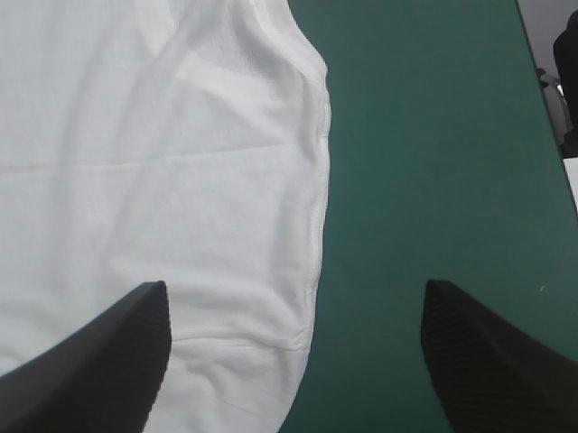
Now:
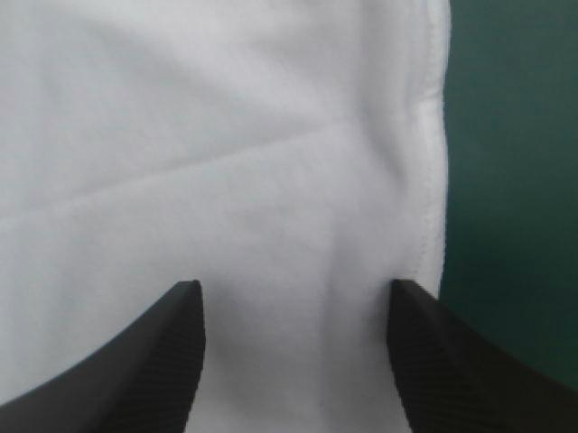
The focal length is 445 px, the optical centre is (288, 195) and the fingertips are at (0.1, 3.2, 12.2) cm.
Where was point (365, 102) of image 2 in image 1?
[301, 134]
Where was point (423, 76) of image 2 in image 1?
[321, 128]
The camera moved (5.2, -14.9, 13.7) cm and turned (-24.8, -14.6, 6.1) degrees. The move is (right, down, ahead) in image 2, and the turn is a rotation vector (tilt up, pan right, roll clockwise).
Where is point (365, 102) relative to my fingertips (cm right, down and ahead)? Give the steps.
Same point in image 1: (301, 134)
Lens distortion: small
Without the rotation = (301, 134) rotated by (24.8, 14.6, -6.1) degrees = (413, -107)
Parallax in y = -107 - 102 = -209 px
Pixels from centre = -107 - 195 = -302 px
Depth = (focal length × move down - pixels from centre × move ahead) / parallax = (445 × (-14.9) - (-302) × 13.7) / (-209) = (-6630.5 - (-4137.4)) / (-209) = -2493.1 / (-209) = 11.9 cm
Right of the camera = (x - centre x) × depth / focal length = (365 - 288) × 11.9 / 445 = 2.1 cm
Down from the camera = (y - centre y) × depth / focal length = (102 - 195) × 11.9 / 445 = -2.5 cm
Offset = (right, down, depth) - fingertips = (2.1, -2.5, 11.9) - (0.1, 3.2, 12.2) = (2.0, -5.7, -0.3) cm
Is that point where the fingertips would close? no
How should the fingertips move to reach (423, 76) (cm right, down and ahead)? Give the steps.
Same point in image 1: (321, 128)
Lens distortion: small
Without the rotation = (321, 128) rotated by (24.8, 14.6, -6.1) degrees = (438, -122)
Parallax in y = -122 - 76 = -198 px
Pixels from centre = -122 - 195 = -317 px
Depth = (focal length × move down - pixels from centre × move ahead) / parallax = (445 × (-14.9) - (-317) × 13.7) / (-198) = (-6630.5 - (-4342.9)) / (-198) = -2287.6 / (-198) = 11.6 cm
Right of the camera = (x - centre x) × depth / focal length = (423 - 288) × 11.6 / 445 = 3.5 cm
Down from the camera = (y - centre y) × depth / focal length = (76 - 195) × 11.6 / 445 = -3.1 cm
Offset = (right, down, depth) - fingertips = (3.5, -3.1, 11.6) - (0.1, 3.2, 12.2) = (3.4, -6.3, -0.6) cm
Is that point where the fingertips would close? no
